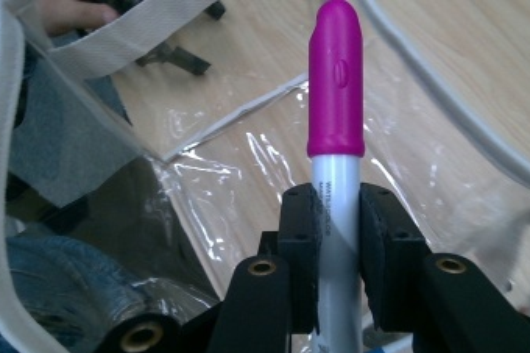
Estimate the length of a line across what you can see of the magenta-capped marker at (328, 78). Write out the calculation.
Physical span ≈ 1.8 cm
Endpoints: (309, 78), (362, 78)
Span in pixels = 362 - 309 = 53 px
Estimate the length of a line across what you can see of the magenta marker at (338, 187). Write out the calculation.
Physical span ≈ 1.4 cm
Endpoints: (315, 187), (359, 187)
Span in pixels = 359 - 315 = 44 px
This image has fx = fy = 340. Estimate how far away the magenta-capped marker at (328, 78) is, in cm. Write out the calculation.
Distance = focal length · physical span / span in pixels = 340 · 1.8 / 53 = 11.5 cm
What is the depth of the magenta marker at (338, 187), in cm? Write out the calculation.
Distance = focal length · physical span / span in pixels = 340 · 1.4 / 44 = 10.8 cm
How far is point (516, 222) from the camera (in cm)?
31.6
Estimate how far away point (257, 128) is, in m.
0.36
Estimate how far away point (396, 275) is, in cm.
7.7
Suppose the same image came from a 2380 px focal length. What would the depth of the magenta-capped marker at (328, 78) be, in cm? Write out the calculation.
Distance = focal length · physical span / span in pixels = 2380 · 1.8 / 53 = 80.8 cm
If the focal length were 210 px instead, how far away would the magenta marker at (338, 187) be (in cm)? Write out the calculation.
Distance = focal length · physical span / span in pixels = 210 · 1.4 / 44 = 6.7 cm
